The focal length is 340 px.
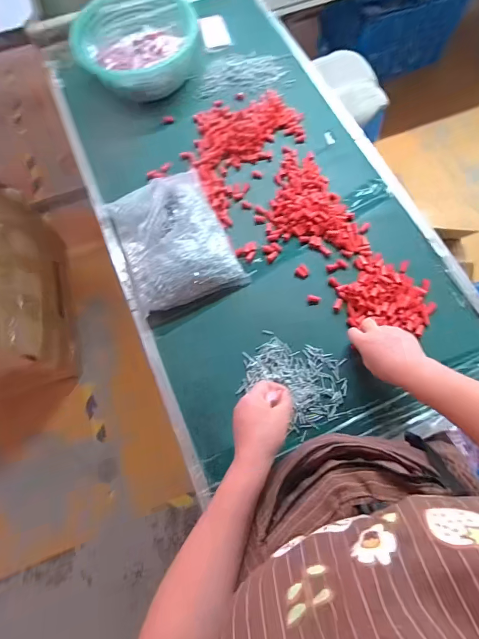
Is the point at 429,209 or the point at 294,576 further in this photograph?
the point at 429,209

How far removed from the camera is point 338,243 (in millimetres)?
668

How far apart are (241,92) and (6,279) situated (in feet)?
2.80

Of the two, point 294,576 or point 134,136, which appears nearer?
point 294,576

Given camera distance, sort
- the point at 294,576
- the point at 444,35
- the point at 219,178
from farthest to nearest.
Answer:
the point at 444,35, the point at 219,178, the point at 294,576

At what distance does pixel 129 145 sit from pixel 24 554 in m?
1.46

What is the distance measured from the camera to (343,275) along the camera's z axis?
2.135 ft

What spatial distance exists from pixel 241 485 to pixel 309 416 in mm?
216

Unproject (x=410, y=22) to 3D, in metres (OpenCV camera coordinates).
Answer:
(0.802, -1.392, 1.523)

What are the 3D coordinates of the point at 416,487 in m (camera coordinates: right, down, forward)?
(0.174, 0.164, 0.334)

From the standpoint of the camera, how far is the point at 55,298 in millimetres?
1254

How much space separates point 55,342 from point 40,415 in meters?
0.34

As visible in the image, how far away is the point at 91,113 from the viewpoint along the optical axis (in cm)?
79.5

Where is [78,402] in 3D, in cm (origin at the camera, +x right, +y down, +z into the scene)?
(-66.1, 33.8, 142.4)

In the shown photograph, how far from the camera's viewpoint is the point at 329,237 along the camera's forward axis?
671 millimetres

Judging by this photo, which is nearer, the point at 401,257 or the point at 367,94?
the point at 401,257

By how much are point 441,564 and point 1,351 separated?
1125mm

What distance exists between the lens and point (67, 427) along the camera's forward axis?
1.40 meters

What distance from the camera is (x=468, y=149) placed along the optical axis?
154.8 cm

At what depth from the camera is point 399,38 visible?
1570 millimetres

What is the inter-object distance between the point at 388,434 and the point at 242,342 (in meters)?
0.29

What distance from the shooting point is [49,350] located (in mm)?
1184

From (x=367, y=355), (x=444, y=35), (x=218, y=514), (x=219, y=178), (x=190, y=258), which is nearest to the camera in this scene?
(x=218, y=514)
